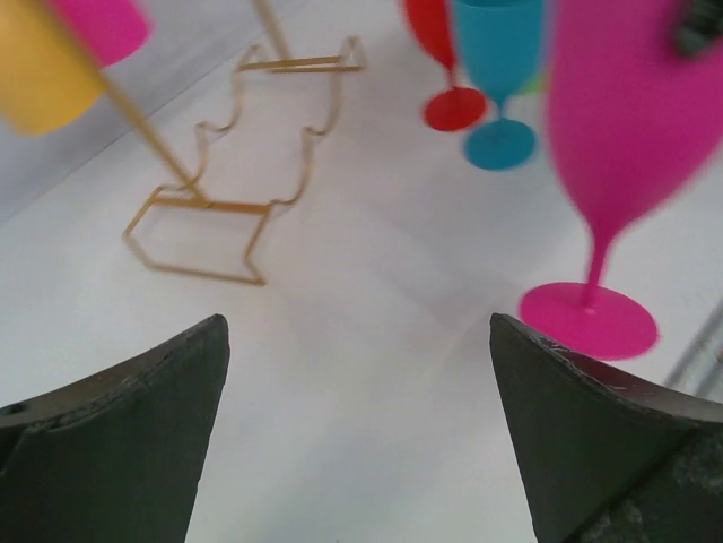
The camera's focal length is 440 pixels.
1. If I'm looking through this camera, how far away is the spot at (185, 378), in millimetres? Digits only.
113
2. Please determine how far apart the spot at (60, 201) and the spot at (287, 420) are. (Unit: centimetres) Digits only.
47
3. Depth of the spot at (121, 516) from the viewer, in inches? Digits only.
3
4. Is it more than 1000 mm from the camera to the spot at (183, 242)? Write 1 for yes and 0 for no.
0
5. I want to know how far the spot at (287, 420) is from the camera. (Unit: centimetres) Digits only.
35
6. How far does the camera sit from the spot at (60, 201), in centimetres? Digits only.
59
